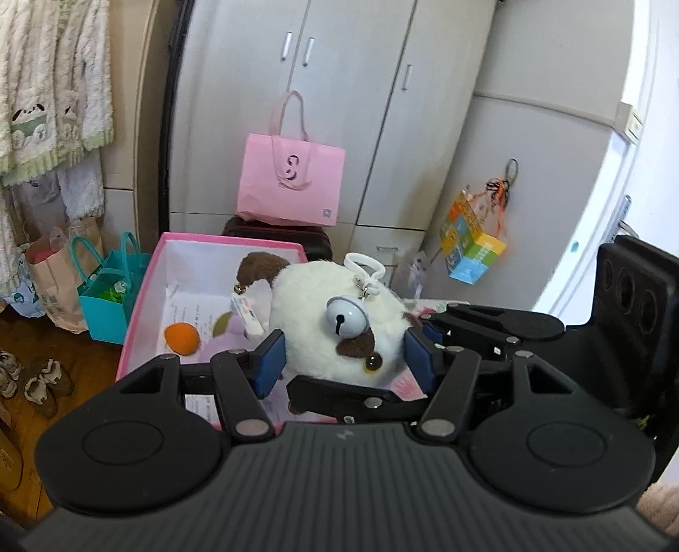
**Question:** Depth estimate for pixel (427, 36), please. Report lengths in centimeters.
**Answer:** 89.0 cm

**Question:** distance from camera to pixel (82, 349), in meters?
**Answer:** 0.905 m

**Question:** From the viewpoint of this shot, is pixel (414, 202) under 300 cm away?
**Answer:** yes

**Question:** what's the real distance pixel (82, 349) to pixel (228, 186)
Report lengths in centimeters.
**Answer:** 89.4 cm

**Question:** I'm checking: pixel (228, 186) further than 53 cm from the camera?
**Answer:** yes

